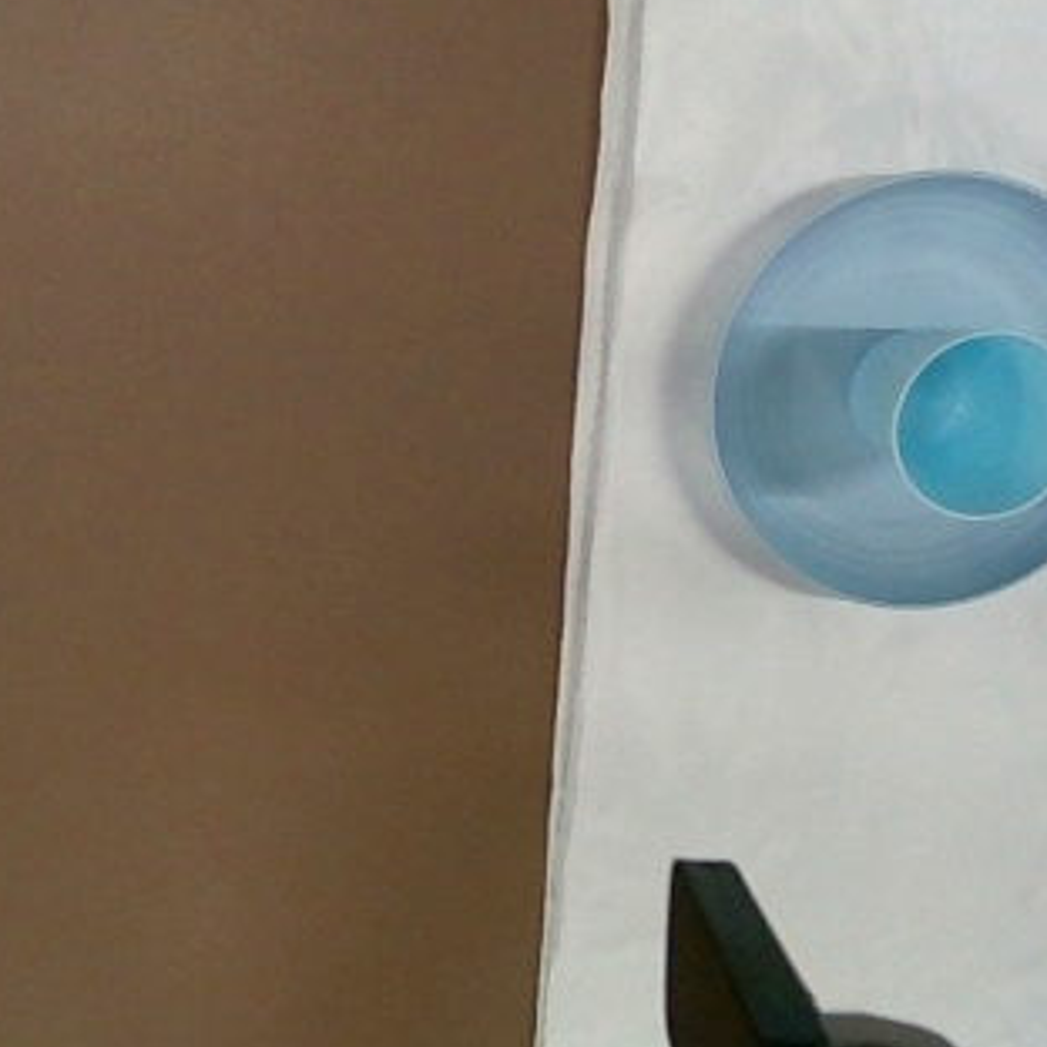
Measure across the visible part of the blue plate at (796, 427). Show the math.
Real span ≈ 19.6 cm
Edges: (931, 176), (931, 605)
Span in pixels = 605 - 176 = 429 px
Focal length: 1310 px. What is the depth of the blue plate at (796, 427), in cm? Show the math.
Distance from the camera = focal length × real span / span in pixels = 1310 × 19.6 / 429 = 59.9 cm
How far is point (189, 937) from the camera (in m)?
0.653
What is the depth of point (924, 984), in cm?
65.4
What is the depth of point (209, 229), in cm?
58.8
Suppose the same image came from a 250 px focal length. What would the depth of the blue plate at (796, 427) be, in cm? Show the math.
Distance from the camera = focal length × real span / span in pixels = 250 × 19.6 / 429 = 11.4 cm
